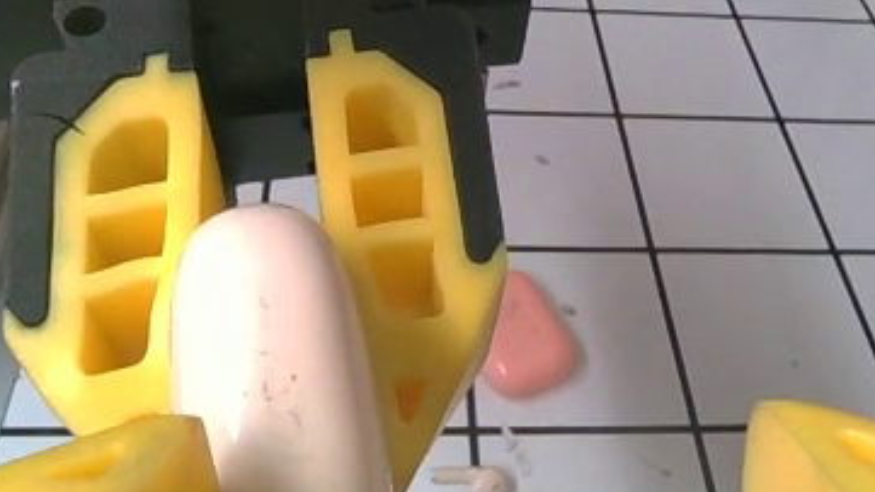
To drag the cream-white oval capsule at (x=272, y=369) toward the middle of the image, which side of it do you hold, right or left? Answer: right
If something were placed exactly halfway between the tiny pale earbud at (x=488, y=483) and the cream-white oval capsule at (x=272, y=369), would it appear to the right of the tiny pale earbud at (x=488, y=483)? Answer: no
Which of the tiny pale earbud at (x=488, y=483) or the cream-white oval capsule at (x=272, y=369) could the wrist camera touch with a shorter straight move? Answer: the cream-white oval capsule
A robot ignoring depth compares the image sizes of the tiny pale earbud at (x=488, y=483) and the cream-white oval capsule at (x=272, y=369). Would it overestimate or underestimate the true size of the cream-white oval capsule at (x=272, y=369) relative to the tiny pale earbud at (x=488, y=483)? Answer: overestimate
